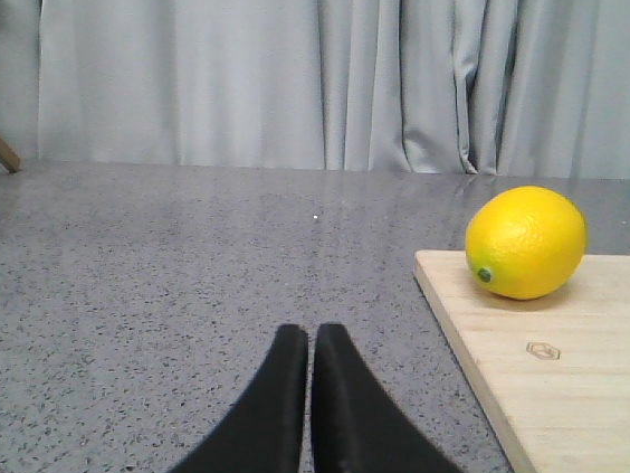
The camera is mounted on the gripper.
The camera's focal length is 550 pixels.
(1) how far between the surface at (126, 303) and the surface at (148, 455)
Solution: 144 millimetres
(2) From the camera, how far is the surface at (148, 330)?
Solution: 336 millimetres
(3) depth from camera for the surface at (395, 183)
Solution: 683 millimetres
(4) How far is the surface at (126, 303) from me, looking through this camera?
Solution: 368 millimetres
(5) What is the Euclidean distance between the surface at (57, 405) and the surface at (343, 460)?
Solution: 241 millimetres
(6) Let me know whether the surface at (57, 405) is farther from the camera than 400 millimetres.
Solution: no
